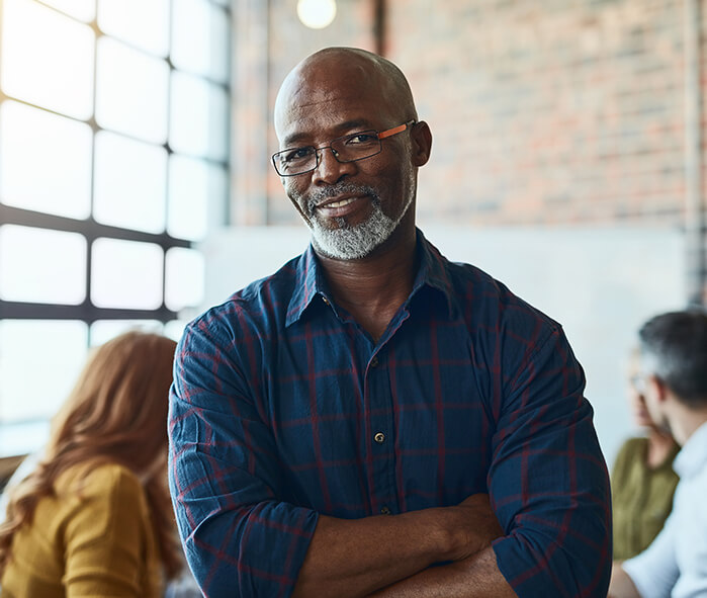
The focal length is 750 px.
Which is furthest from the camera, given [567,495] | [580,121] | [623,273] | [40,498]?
[580,121]

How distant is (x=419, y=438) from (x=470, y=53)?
152 inches

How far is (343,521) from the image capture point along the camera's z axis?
1119mm

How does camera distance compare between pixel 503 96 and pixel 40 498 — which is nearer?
pixel 40 498

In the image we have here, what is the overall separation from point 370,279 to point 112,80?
341cm

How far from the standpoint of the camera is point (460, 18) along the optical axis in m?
4.63

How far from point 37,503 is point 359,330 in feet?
3.19

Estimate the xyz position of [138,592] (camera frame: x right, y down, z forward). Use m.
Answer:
(-0.49, 0.66, 1.69)

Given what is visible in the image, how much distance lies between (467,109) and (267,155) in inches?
53.5

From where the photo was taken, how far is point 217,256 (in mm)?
4004

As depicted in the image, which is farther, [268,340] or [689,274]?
[689,274]

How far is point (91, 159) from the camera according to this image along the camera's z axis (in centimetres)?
402

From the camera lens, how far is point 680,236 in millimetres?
3346

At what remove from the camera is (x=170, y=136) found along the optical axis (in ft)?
15.2

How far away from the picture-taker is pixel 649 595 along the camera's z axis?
1.90 metres

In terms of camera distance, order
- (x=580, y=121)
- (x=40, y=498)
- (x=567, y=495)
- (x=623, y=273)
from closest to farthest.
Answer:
(x=567, y=495) → (x=40, y=498) → (x=623, y=273) → (x=580, y=121)

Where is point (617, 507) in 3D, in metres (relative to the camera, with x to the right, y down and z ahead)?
(0.92, 0.72, 2.59)

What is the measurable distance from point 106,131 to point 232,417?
338cm

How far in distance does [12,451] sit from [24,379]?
1.22ft

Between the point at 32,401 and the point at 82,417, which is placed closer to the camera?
the point at 82,417

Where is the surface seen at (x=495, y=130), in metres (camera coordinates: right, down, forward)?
(0.85, -1.01, 4.48)

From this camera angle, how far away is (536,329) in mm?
1234

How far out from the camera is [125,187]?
4.29 m
